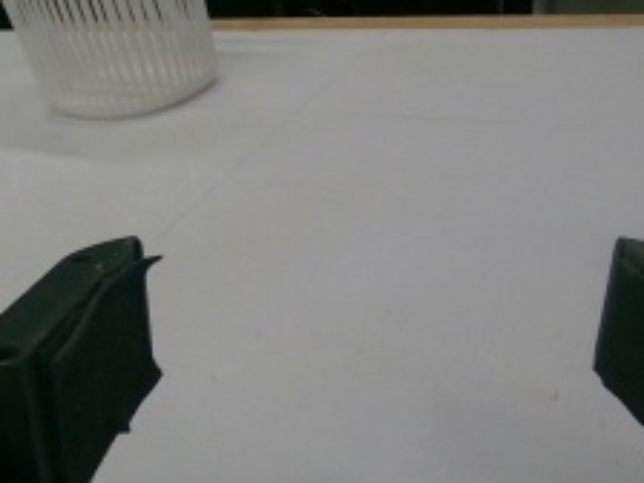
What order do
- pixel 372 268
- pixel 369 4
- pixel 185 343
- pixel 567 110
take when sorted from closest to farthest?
pixel 185 343 < pixel 372 268 < pixel 567 110 < pixel 369 4

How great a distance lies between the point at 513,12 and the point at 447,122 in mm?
1468

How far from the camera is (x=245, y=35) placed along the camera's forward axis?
1.704ft

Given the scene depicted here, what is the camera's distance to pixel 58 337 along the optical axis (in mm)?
70

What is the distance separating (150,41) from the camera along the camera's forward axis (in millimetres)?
376

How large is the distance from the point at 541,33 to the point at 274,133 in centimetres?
20.8

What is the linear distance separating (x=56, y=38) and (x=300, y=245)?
0.227 metres

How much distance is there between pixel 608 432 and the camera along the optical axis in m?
0.166

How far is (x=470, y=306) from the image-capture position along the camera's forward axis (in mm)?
212

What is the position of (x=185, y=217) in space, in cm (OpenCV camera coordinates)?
(-6.2, -1.1, 28.7)

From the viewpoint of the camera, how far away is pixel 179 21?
0.381 metres

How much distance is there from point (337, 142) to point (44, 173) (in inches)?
6.49

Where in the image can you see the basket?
[107,35]

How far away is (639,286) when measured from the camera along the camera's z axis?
0.089 m

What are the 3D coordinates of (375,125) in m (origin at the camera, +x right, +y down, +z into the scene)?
(0.029, -0.063, 0.340)

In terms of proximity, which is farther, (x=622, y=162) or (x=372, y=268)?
(x=622, y=162)

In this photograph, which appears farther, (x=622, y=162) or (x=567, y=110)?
(x=567, y=110)

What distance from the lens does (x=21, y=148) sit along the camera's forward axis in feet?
1.268
